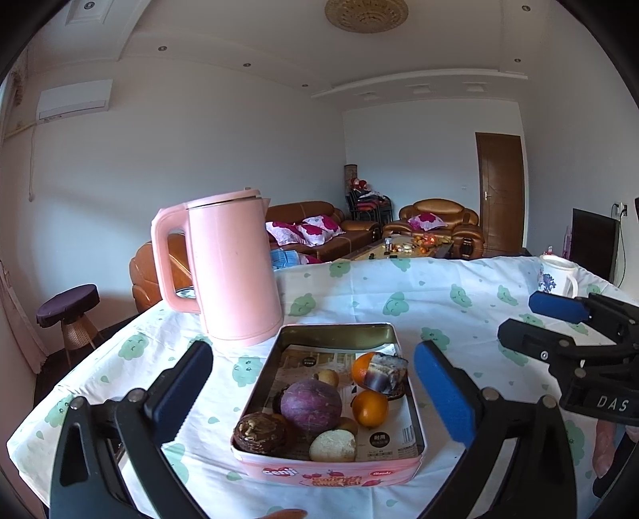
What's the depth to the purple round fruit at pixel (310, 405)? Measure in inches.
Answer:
About 6.6 in.
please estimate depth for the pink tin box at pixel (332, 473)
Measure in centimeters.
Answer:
About 13.1 cm.
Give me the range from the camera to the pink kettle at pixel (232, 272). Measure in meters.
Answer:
About 0.332 m.
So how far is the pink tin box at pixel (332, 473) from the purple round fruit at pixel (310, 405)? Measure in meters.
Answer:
About 0.058 m.
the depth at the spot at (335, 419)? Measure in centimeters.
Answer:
About 17.3 cm.
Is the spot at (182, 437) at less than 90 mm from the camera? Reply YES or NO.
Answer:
NO.
